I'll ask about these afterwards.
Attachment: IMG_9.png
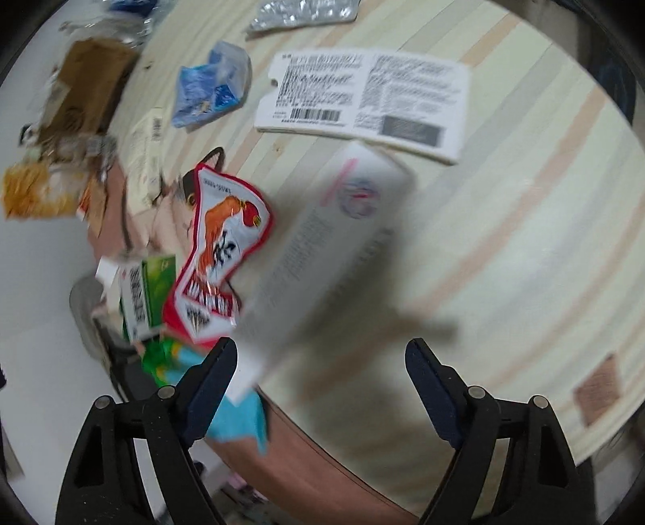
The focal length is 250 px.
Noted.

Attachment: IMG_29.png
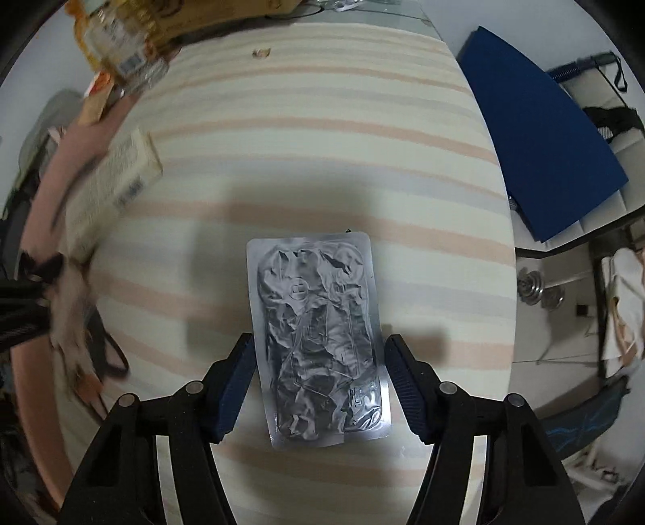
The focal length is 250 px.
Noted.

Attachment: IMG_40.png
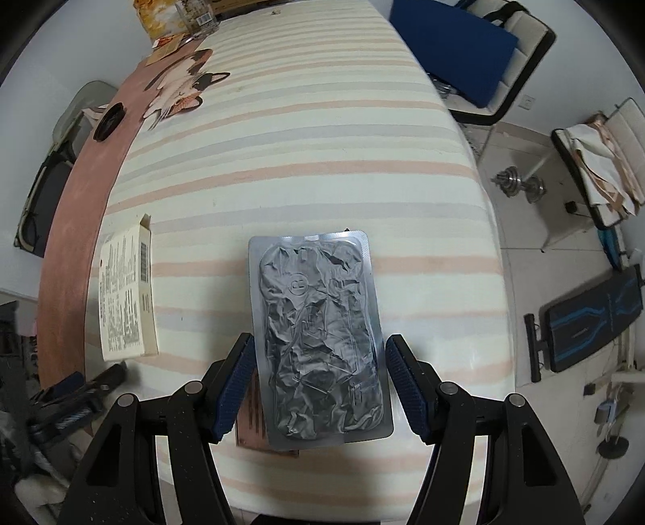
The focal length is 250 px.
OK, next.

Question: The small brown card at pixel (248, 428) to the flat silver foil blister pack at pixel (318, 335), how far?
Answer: Roughly 9.6 cm.

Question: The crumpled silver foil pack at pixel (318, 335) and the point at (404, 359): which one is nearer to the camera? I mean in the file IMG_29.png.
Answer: That would be the point at (404, 359).

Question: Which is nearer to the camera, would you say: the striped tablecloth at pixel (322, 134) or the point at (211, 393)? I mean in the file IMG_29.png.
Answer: The point at (211, 393) is nearer.

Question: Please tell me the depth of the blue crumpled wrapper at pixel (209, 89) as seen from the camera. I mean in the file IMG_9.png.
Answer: 16.1 cm, roughly.

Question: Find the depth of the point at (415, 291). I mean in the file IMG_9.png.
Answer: I'd estimate 14.3 cm.

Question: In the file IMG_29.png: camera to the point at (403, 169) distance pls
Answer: It's roughly 15.2 cm from the lens.

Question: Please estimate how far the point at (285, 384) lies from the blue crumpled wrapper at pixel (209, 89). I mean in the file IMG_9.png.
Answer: Roughly 27.6 cm in a straight line.

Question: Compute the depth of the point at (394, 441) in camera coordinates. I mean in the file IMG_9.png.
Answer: 17.1 cm or so.

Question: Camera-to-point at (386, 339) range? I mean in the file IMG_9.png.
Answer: 15.8 cm from the camera.

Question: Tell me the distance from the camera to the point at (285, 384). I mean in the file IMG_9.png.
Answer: I'd estimate 20.6 cm.

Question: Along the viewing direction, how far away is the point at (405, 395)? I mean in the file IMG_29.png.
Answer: Maybe 8.9 cm.

